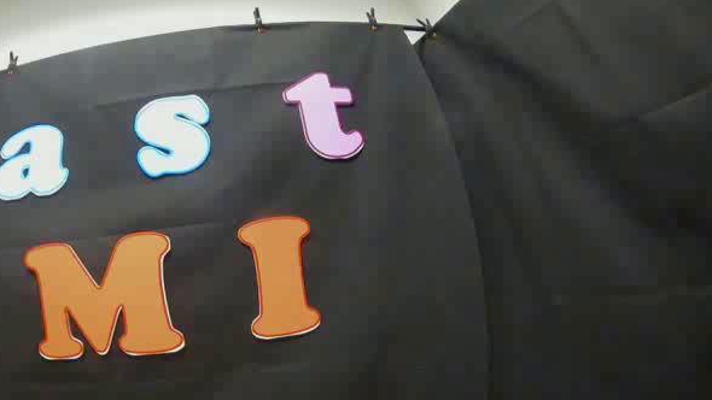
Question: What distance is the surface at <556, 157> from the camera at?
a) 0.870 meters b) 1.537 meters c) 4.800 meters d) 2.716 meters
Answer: a) 0.870 meters

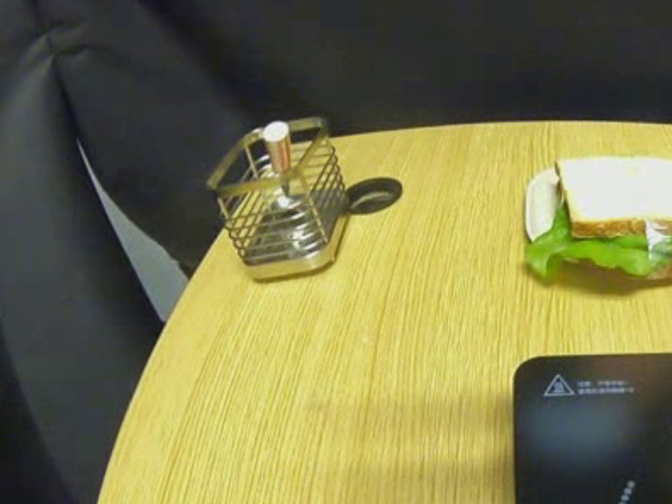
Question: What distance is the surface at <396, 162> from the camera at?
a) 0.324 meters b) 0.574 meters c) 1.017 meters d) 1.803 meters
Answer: b) 0.574 meters

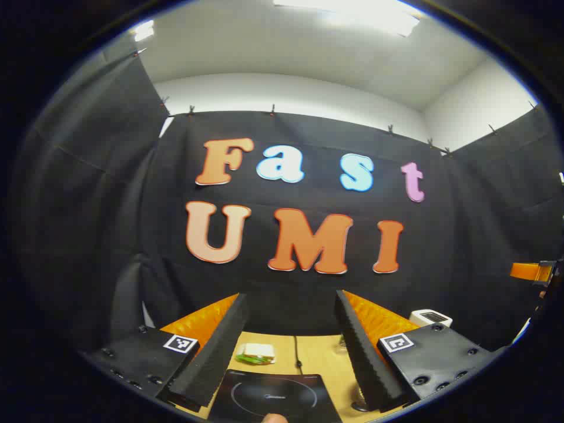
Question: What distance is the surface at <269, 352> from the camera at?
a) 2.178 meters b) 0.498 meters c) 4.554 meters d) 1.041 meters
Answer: b) 0.498 meters

